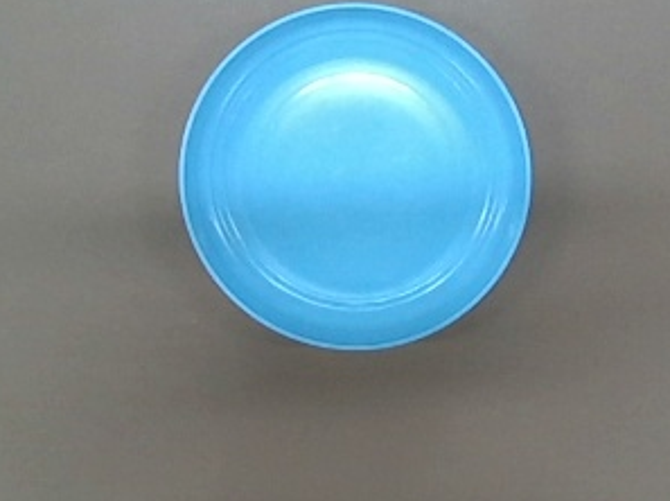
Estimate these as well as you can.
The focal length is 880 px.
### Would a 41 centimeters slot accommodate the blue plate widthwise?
Yep.

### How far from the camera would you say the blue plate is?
About 50.7 centimeters from the camera.

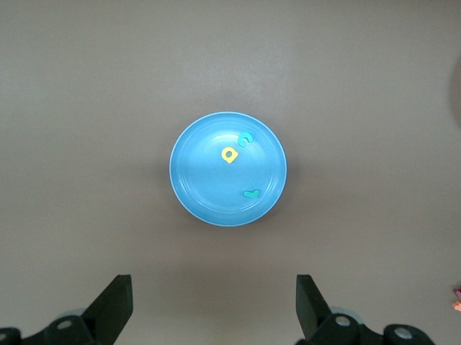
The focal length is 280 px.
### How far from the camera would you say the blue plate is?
About 48.4 centimeters from the camera.

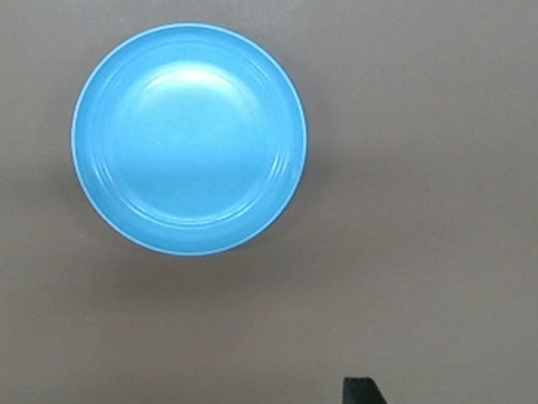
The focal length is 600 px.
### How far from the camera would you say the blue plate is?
About 52.2 centimeters from the camera.

